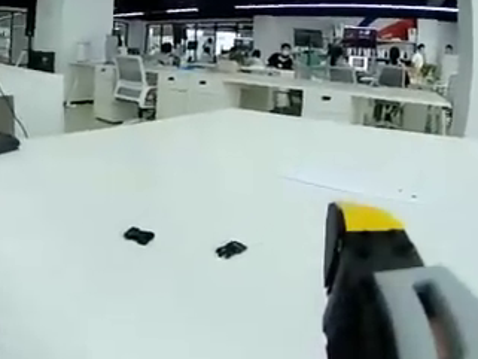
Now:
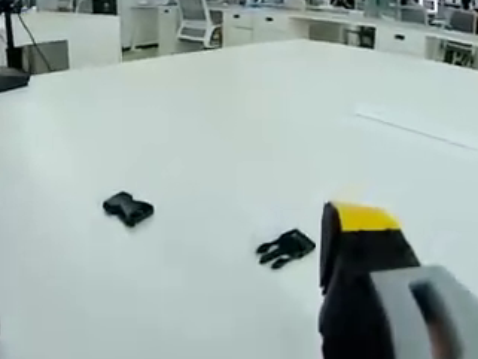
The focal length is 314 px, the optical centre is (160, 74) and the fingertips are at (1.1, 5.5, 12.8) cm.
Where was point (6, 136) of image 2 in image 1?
[9, 191]
